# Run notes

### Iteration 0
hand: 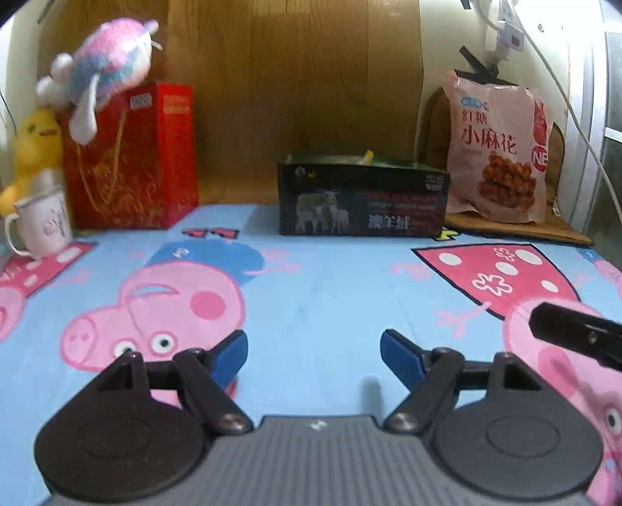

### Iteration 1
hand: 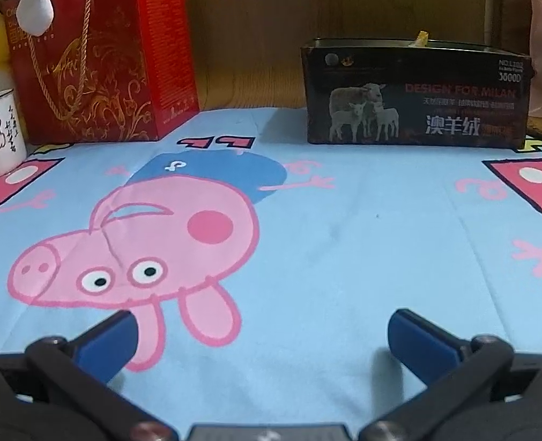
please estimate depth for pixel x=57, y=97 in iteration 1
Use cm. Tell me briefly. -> 39.1 cm from the camera.
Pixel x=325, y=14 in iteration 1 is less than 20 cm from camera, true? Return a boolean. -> False
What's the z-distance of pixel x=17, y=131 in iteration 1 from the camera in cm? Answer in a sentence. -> It's 37.3 cm away.
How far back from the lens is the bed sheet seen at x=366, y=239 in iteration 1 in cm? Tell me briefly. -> Approximately 21.1 cm.
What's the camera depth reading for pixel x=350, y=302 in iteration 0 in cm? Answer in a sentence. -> It's roughly 22.1 cm from the lens.
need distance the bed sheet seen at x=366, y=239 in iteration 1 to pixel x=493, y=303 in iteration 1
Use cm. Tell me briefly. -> Somewhere around 7.7 cm.
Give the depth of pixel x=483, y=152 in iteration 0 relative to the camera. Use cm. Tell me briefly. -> 36.2 cm, roughly.
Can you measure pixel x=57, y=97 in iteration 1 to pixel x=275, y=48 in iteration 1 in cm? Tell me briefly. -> Roughly 26.2 cm.
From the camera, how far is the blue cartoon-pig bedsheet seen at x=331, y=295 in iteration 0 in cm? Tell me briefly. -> Somewhere near 22.7 cm.
